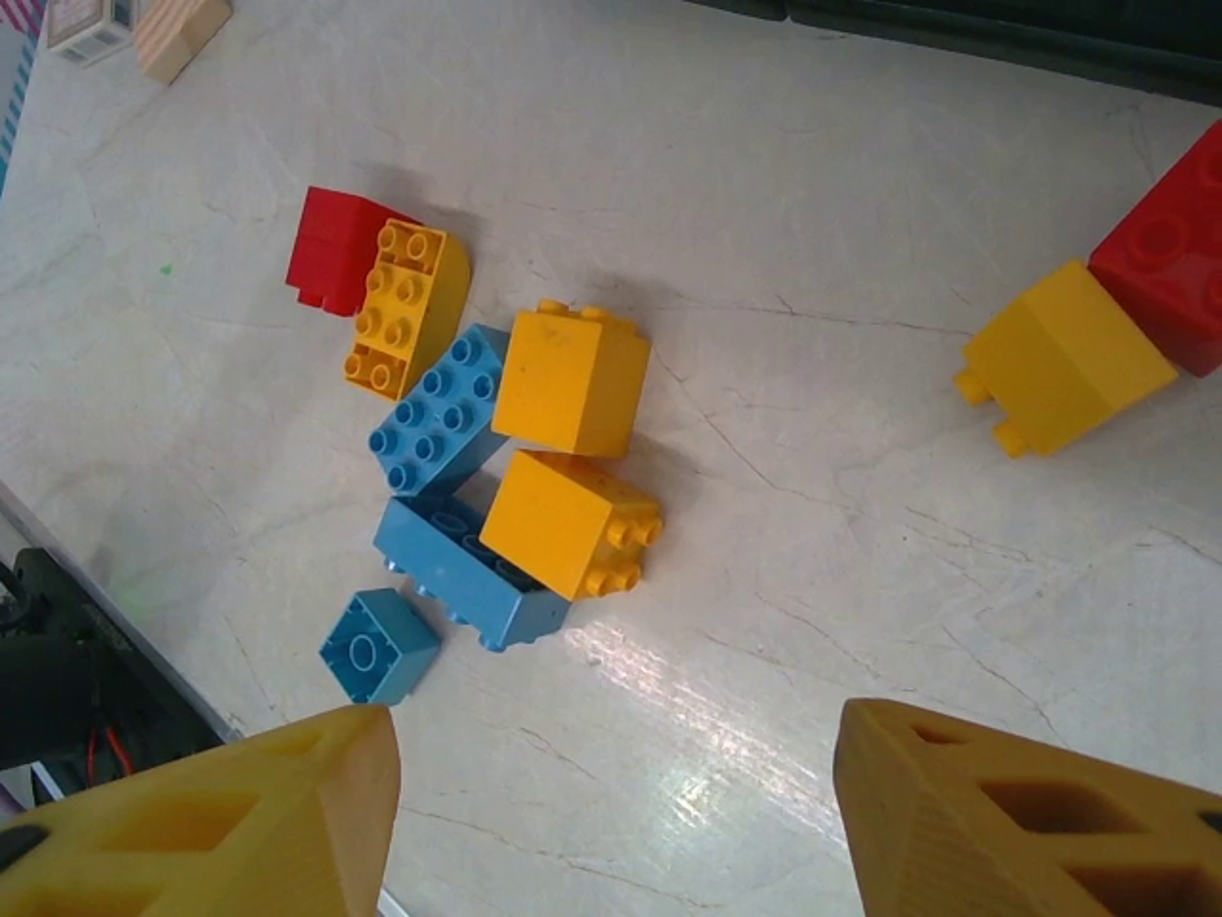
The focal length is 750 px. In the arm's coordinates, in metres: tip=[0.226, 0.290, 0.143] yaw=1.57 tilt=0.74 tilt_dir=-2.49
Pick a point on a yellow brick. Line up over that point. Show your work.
Yellow brick: at (1062, 358)
Spot straight below the gripper: (843, 629)
Error right in the picture ≈ 0.056 m
Error up in the picture ≈ 0.062 m
Picture right, in the arm's axes = (cos(yaw), sin(yaw)) = (cos(1.57), sin(1.57)) = (0.001, 1.000)
Picture up, in the arm's axes = (-sin(yaw), cos(yaw)) = (-1.000, 0.001)
Move = error right · picture right + error up · picture up = 0.056 · (0.001, 1.000) + 0.062 · (-1.000, 0.001) = (-0.062, 0.056) m
Goal = tip + move = (0.226, 0.290) + (-0.062, 0.056) = (0.164, 0.346) m
Length of the move = √((-0.062)² + 0.056²) = 0.084 m
Lined up to begin with (within 0.02 m)? 0.084 ≥ 0.02, so no
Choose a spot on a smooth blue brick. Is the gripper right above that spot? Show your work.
Smooth blue brick: at (379, 650)
Spot straight below the gripper: (843, 629)
Error right in the picture ≈ -0.157 m
Error up in the picture ≈ -0.012 m
Picture right, in the arm's axes = (cos(yaw), sin(yaw)) = (cos(1.57), sin(1.57)) = (0.001, 1.000)
Picture up, in the arm's axes = (-sin(yaw), cos(yaw)) = (-1.000, 0.001)
Move = error right · picture right + error up · picture up = -0.157 · (0.001, 1.000) + (-0.012) · (-1.000, 0.001) = (0.012, -0.157) m
Goal = tip + move = (0.226, 0.290) + (0.012, -0.157) = (0.238, 0.133) m
Length of the move = √(0.012² + (-0.157)²) = 0.157 m
Lined up (within 0.02 m)? 0.157 ≥ 0.02, so no
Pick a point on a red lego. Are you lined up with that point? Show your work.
Red lego: at (333, 258)
Spot straight below the gripper: (843, 629)
Error right in the picture ≈ -0.168 m
Error up in the picture ≈ 0.130 m
Picture right, in the arm's axes = (cos(yaw), sin(yaw)) = (cos(1.57), sin(1.57)) = (0.001, 1.000)
Picture up, in the arm's axes = (-sin(yaw), cos(yaw)) = (-1.000, 0.001)
Move = error right · picture right + error up · picture up = -0.168 · (0.001, 1.000) + 0.130 · (-1.000, 0.001) = (-0.130, -0.168) m
Goal = tip + move = (0.226, 0.290) + (-0.130, -0.168) = (0.096, 0.122) m
Length of the move = √((-0.130)² + (-0.168)²) = 0.212 m
Lined up (within 0.02 m)? 0.212 ≥ 0.02, so no
